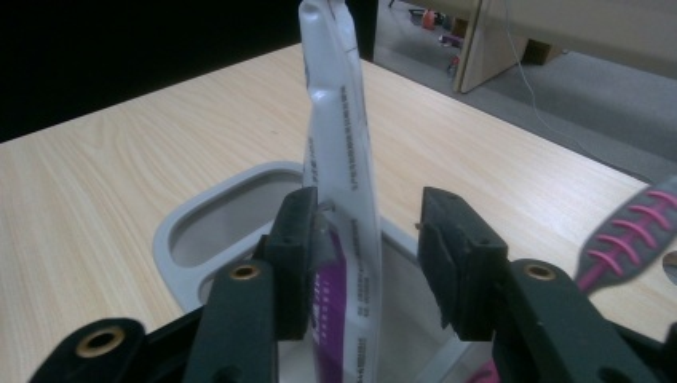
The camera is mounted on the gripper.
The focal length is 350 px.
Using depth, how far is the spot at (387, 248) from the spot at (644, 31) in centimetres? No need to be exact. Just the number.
141
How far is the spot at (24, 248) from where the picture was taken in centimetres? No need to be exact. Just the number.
27
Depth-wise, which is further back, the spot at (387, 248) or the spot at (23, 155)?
spot at (23, 155)
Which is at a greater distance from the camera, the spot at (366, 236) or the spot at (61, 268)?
spot at (61, 268)
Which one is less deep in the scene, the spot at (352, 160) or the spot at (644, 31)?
spot at (352, 160)
